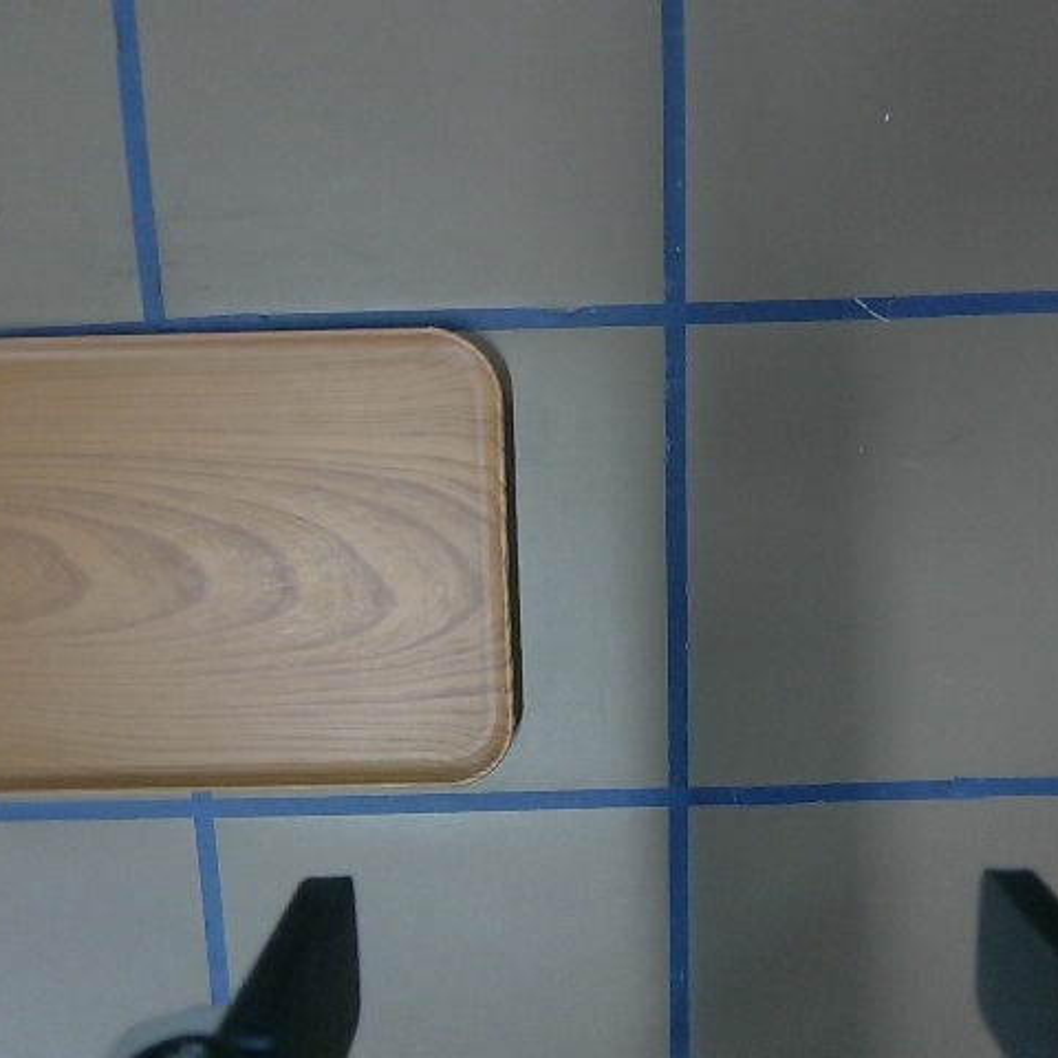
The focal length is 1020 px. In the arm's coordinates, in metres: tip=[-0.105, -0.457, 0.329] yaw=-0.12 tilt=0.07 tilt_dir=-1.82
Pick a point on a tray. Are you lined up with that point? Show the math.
Tray: pixel (175, 560)
Where the gripper would land: (613, 528)
Error right in the picture ≈ -0.214 m
Error up in the picture ≈ -0.016 m
Picture right, in the arm's axes = (cos(yaw), sin(yaw)) = (cos(-0.12), sin(-0.12)) = (0.993, -0.120)
Picture up, in the arm's axes = (-sin(yaw), cos(yaw)) = (0.120, 0.993)
Move = error right · picture right + error up · picture up = -0.214 · (0.993, -0.120) + (-0.016) · (0.120, 0.993) = (-0.214, 0.010) m
Target = tip + move = (-0.105, -0.457) + (-0.214, 0.010) = (-0.319, -0.447) m
Distance to move = √((-0.214)² + 0.010²) = 0.214 m
Lined up (within 0.02 m)? 0.214 ≥ 0.02, so no
